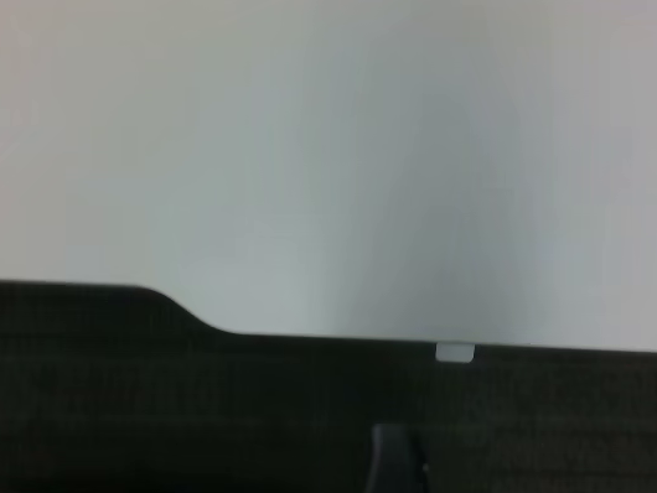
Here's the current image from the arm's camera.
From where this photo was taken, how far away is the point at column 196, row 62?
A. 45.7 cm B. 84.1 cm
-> A
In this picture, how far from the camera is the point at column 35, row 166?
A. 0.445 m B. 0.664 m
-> A
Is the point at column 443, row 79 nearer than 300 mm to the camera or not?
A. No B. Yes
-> A
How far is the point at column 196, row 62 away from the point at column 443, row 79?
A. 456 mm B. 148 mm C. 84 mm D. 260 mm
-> B
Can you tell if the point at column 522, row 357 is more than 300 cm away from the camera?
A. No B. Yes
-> A
